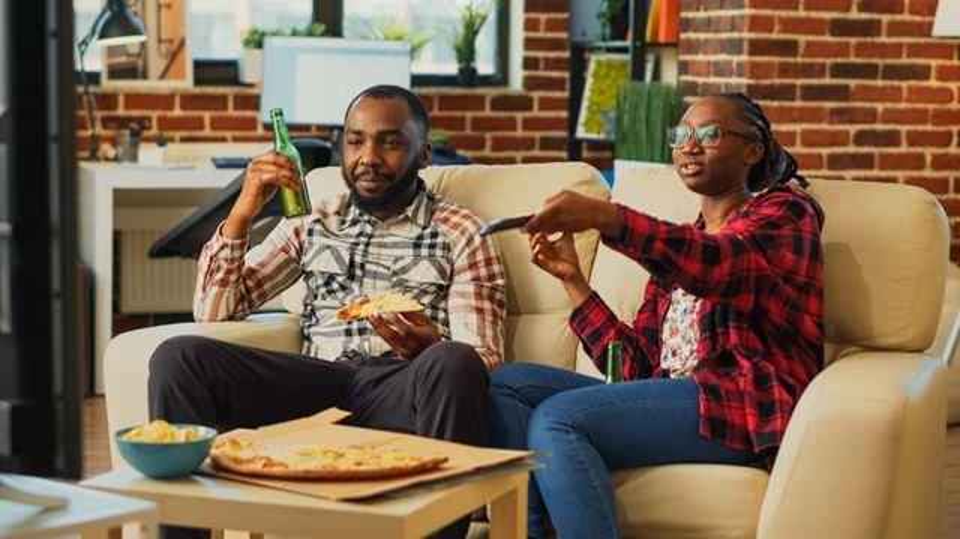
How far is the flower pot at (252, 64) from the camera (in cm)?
662.5
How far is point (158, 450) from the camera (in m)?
2.50
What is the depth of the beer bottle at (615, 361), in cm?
325.8
